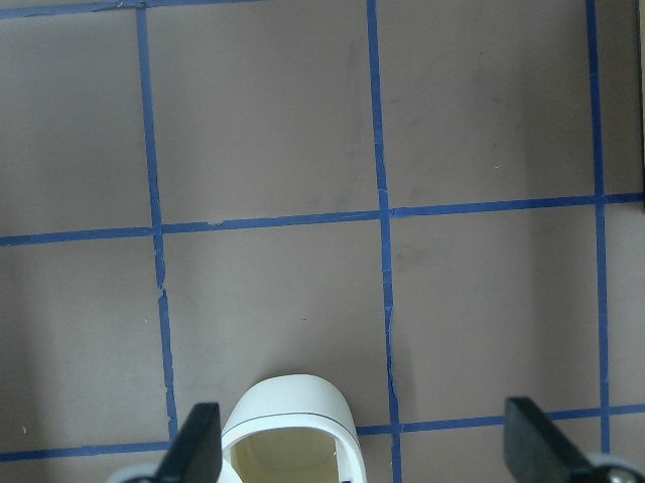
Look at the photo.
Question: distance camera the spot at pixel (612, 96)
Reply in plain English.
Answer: About 489 mm from the camera.

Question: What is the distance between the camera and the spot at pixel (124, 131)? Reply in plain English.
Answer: The spot at pixel (124, 131) sits about 481 mm away.

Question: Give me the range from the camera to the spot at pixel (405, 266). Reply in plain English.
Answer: I'd estimate 498 mm.

